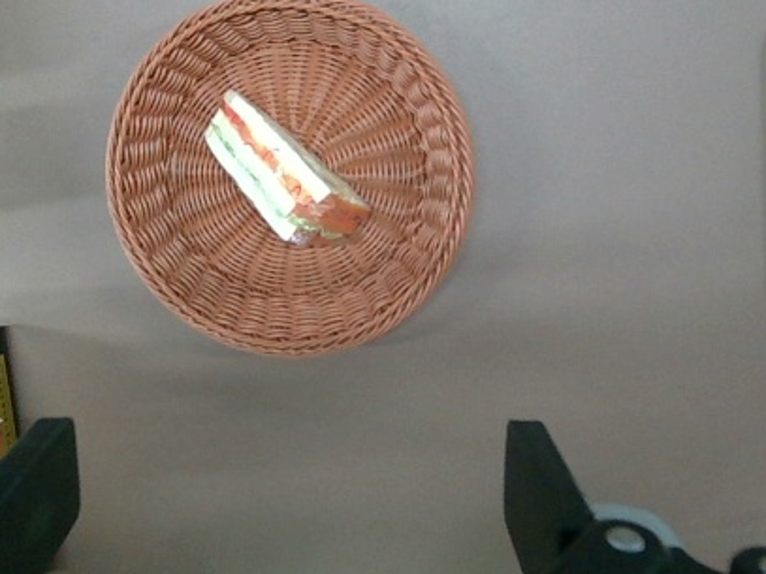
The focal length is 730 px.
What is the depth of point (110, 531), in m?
0.687
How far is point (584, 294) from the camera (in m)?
0.633
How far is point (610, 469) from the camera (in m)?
0.655
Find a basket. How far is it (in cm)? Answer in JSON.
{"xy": [319, 57], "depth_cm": 60.1}
